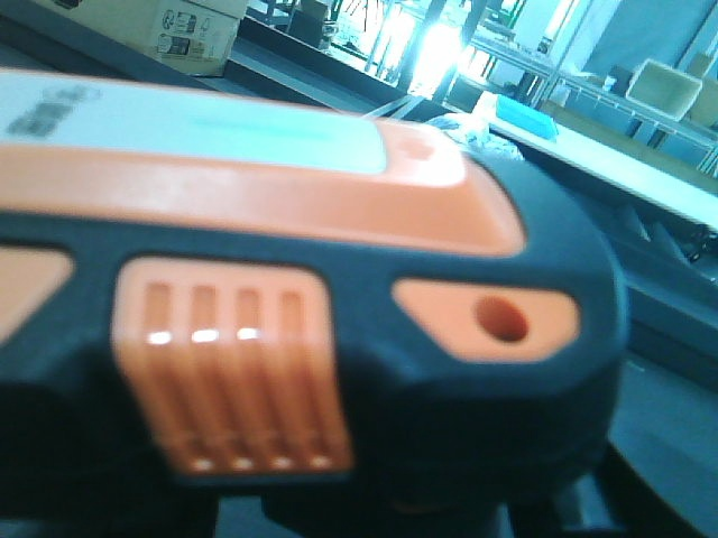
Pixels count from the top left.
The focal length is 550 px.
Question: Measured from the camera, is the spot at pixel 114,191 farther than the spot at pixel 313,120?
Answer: No.

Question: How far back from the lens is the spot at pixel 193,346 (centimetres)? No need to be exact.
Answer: 5

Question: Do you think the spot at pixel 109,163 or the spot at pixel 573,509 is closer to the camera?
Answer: spot at pixel 109,163

